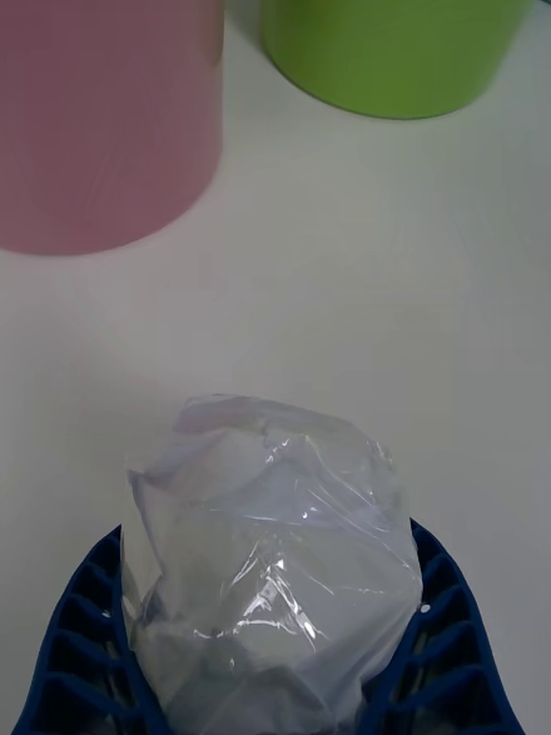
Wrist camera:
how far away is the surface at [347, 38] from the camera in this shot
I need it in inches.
Along the camera's viewing axis, the surface at [347, 38] is 9.6 inches out.
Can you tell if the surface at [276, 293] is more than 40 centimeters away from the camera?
no
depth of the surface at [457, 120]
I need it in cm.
The surface at [457, 120] lies at roughly 28.3 centimeters from the camera.
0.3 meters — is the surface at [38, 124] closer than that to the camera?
yes
